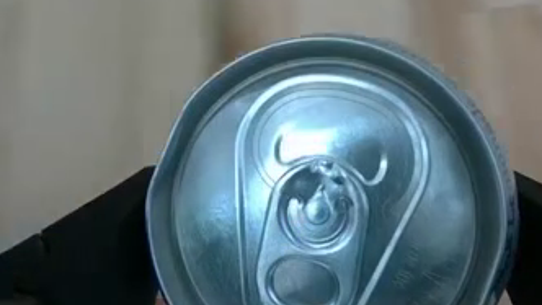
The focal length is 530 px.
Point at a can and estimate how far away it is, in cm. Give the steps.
Pixel: (333, 196)
Edges: (147, 212), (516, 212)
Apparent size = 516 - 147 = 369 px
Real size: about 6.0 cm
Distance = focal length * real size / apparent size = 530 * 6.0 / 369 = 8.6 cm
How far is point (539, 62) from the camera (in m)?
0.318
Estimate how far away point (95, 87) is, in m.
0.323
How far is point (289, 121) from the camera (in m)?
0.090
